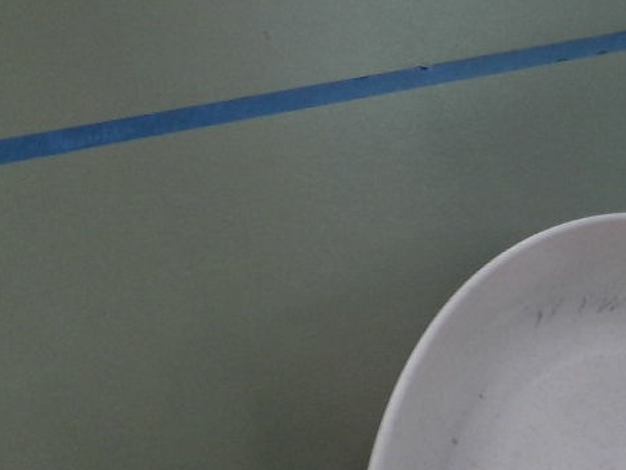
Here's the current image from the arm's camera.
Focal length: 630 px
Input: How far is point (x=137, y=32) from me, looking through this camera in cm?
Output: 25.3
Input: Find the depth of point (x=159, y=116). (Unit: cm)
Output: 23.8
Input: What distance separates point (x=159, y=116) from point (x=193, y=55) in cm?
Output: 3.2
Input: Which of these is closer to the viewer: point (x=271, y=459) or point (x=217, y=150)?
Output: point (x=271, y=459)
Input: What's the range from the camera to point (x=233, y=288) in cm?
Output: 21.3
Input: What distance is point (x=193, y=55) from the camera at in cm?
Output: 25.2
